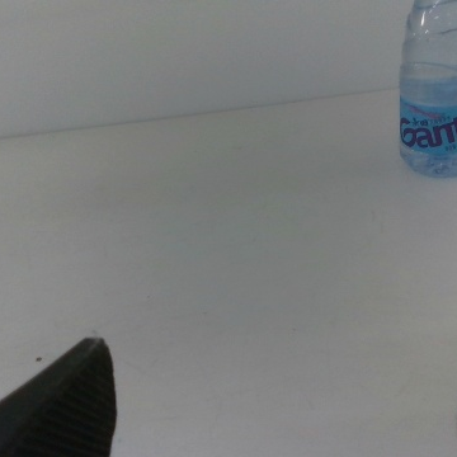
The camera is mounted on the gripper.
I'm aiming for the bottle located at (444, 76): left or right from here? Right for the bottle located at (444, 76).
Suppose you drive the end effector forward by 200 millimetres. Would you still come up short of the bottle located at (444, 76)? Yep
